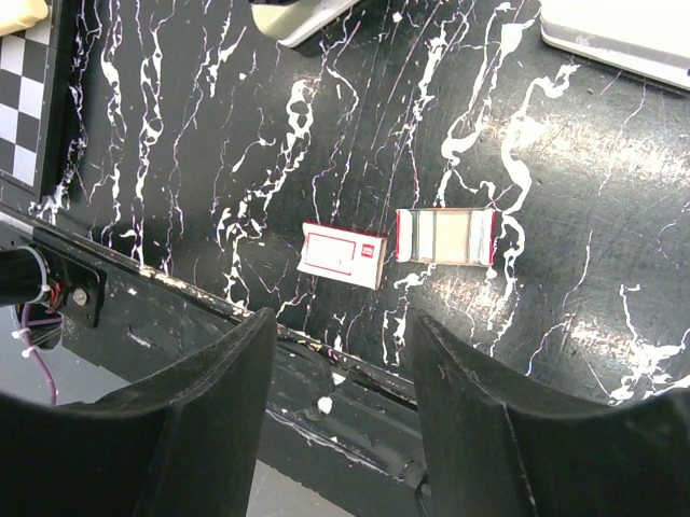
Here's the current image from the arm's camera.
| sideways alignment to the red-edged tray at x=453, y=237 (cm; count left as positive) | -7.8 |
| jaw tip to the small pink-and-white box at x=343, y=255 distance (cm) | 17.9 |
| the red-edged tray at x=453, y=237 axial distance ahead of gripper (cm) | 12.7 |
